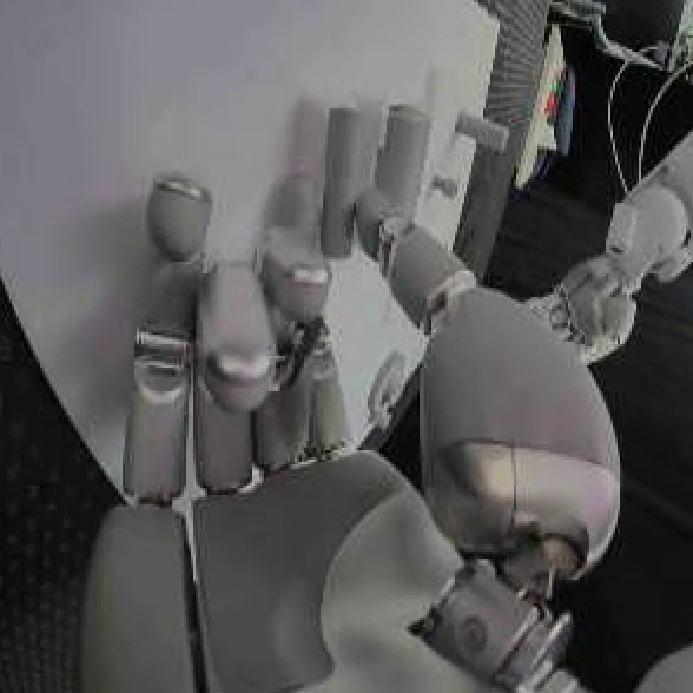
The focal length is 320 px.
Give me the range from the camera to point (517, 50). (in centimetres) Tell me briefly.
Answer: Point (517, 50) lies at roughly 30.7 centimetres from the camera.
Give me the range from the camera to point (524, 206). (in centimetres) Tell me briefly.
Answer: Point (524, 206) lies at roughly 166.9 centimetres from the camera.
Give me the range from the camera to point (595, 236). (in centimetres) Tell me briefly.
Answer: Point (595, 236) lies at roughly 147.0 centimetres from the camera.
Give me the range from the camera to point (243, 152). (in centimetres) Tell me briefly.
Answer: Point (243, 152) lies at roughly 10.0 centimetres from the camera.
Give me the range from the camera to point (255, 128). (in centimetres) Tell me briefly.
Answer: Point (255, 128) lies at roughly 9.9 centimetres from the camera.
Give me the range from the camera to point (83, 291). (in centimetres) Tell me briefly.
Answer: Point (83, 291) lies at roughly 7.6 centimetres from the camera.
